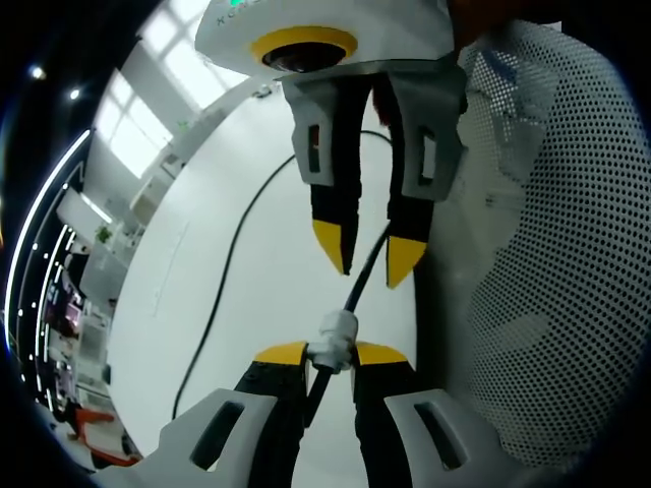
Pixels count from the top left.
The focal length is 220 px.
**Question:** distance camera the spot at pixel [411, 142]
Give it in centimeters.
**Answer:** 7.9 cm.

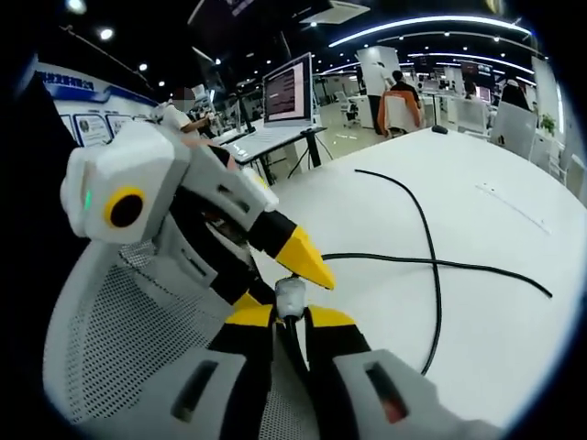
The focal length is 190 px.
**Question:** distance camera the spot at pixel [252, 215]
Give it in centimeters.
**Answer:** 11.4 cm.

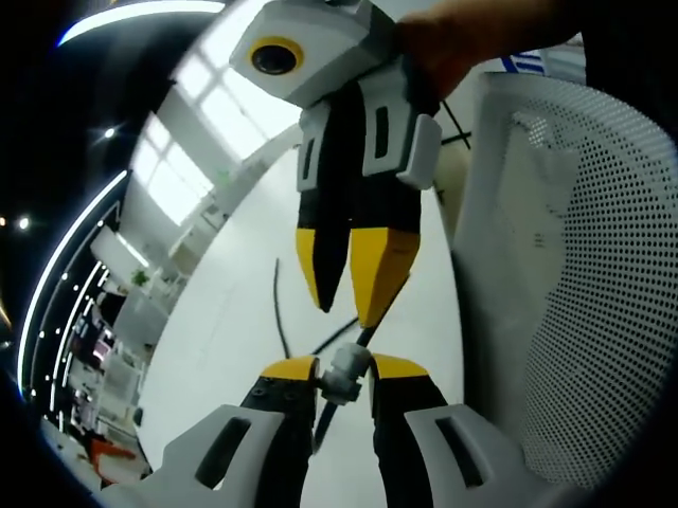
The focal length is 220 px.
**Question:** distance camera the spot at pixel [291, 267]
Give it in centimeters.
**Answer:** 50.1 cm.

